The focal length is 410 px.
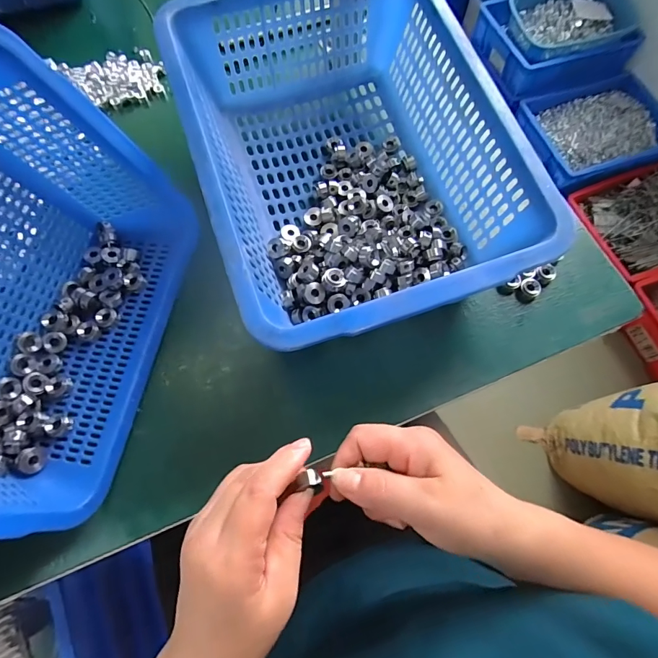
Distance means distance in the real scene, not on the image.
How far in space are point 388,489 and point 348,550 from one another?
20.7cm

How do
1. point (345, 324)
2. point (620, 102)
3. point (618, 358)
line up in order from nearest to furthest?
point (345, 324) < point (618, 358) < point (620, 102)

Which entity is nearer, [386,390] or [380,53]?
[386,390]

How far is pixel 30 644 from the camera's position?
624 mm

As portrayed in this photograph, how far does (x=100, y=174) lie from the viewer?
37.8 centimetres

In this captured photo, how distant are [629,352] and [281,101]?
1.24 meters

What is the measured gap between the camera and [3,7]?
0.54 metres

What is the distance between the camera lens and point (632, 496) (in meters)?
0.85

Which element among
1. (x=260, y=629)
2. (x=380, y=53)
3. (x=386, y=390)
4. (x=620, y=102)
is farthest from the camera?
(x=620, y=102)

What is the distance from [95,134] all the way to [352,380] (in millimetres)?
304

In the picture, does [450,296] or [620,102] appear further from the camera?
[620,102]

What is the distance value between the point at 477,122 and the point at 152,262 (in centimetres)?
34.4

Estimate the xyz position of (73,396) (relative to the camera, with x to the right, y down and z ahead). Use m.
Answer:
(-0.232, 0.061, 0.382)

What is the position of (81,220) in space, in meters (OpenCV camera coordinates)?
(-0.252, -0.111, 0.418)

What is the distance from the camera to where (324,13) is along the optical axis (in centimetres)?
42.0

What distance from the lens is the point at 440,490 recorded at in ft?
0.82

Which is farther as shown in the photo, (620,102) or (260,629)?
(620,102)

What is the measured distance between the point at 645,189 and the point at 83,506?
1656 millimetres

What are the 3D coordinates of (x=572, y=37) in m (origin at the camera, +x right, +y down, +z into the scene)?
(0.784, -0.940, 1.284)

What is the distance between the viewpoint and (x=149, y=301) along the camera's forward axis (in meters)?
0.41

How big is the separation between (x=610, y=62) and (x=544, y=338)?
1484 millimetres

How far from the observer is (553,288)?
16.42 inches

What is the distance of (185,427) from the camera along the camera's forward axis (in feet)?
1.23
